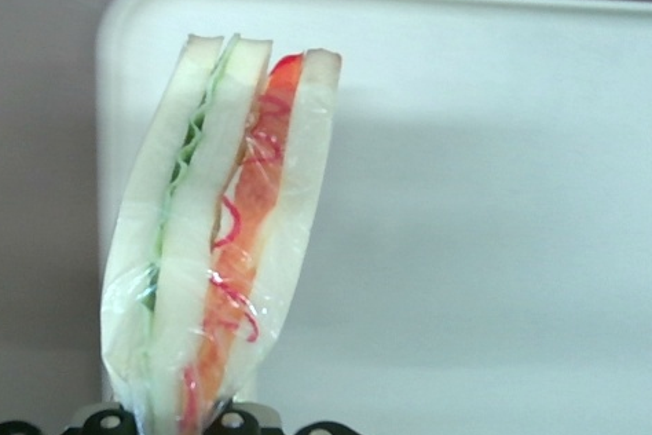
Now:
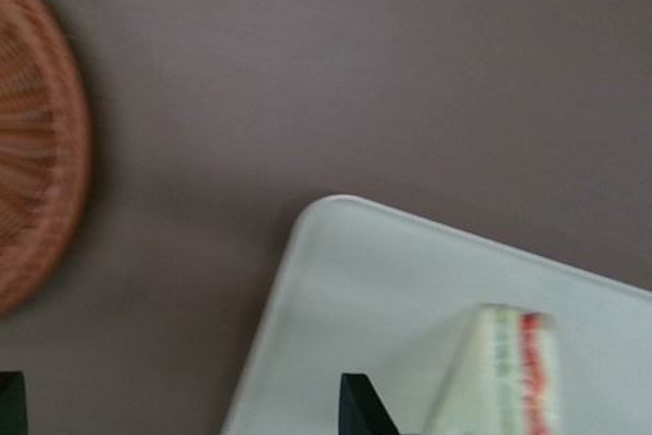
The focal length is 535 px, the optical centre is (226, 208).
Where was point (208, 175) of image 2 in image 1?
out of view
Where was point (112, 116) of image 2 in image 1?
out of view
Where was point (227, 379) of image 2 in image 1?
[93, 305]
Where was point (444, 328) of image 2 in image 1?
[384, 142]
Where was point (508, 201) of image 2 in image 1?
out of view
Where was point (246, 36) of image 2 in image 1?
out of view
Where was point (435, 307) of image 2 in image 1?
[361, 114]
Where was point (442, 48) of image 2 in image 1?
out of view
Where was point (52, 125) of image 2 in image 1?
out of view
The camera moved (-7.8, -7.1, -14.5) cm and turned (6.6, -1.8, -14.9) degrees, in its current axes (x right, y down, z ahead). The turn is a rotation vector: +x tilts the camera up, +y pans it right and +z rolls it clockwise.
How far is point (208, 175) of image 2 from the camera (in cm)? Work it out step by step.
Match in image 1: out of view, so can't triangulate
Estimated depth ≈ 39.7 cm
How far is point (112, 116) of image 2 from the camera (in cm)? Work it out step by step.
Match in image 1: out of view, so can't triangulate
Estimated depth ≈ 39.6 cm
